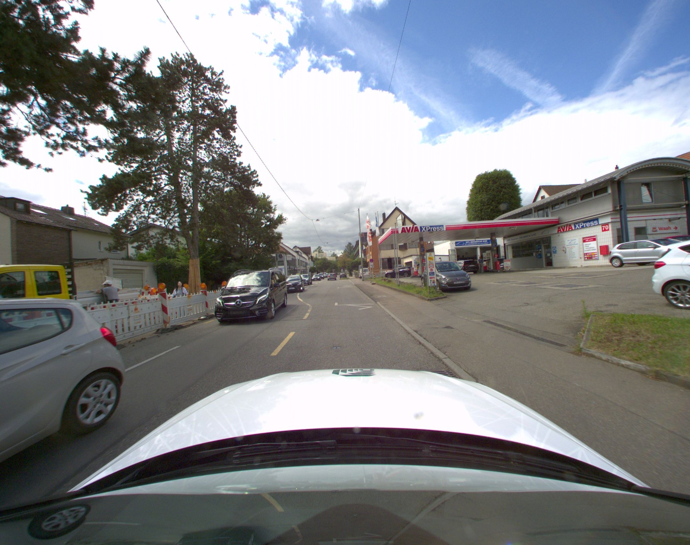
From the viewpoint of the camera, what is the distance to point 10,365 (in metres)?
2.07

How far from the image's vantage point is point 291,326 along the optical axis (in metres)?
7.84

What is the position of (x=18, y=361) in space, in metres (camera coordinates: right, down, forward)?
(-2.72, 0.73, 2.12)

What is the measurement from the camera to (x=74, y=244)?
26.5 m

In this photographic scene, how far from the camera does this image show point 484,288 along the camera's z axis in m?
12.5

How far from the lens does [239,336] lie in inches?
268

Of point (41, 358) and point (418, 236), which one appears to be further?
point (418, 236)

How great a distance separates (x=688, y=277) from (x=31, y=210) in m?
40.6

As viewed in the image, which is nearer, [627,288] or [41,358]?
[41,358]

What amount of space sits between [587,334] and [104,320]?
7107mm

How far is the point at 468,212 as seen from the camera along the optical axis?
5262cm

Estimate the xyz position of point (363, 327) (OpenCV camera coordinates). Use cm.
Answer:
(40, 157, 732)

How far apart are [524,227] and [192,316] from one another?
26258 mm

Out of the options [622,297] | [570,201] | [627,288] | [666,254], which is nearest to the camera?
[666,254]

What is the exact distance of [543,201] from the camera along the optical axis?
23.5 metres

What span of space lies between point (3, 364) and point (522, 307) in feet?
32.1

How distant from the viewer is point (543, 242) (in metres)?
24.2

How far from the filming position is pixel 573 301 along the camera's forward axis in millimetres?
7412

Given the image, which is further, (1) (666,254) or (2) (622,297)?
(2) (622,297)

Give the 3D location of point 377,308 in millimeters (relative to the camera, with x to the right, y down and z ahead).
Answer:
(1190, 1558, 11009)

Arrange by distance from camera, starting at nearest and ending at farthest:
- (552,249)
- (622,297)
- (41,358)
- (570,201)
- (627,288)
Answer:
1. (41,358)
2. (622,297)
3. (627,288)
4. (570,201)
5. (552,249)

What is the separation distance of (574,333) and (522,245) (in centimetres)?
2854

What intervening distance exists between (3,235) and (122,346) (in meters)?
30.8
